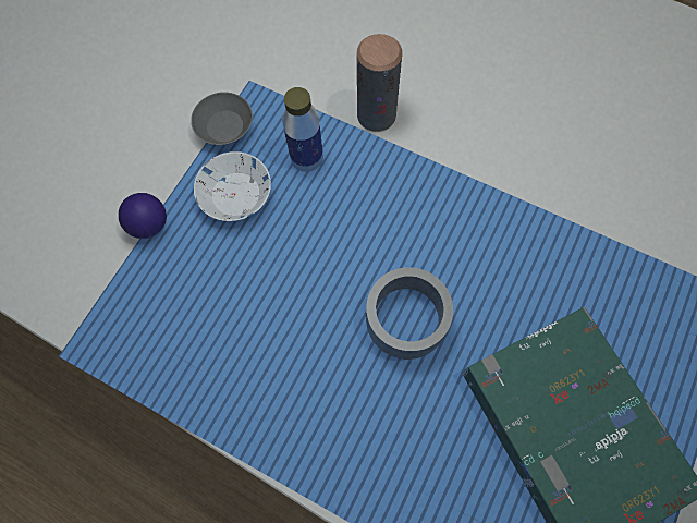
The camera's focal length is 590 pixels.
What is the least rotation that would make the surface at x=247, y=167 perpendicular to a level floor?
36°.

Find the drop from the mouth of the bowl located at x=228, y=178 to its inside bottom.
2 cm.

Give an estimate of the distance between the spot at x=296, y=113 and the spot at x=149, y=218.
22 cm.

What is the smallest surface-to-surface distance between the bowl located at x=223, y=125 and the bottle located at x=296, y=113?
6 cm.

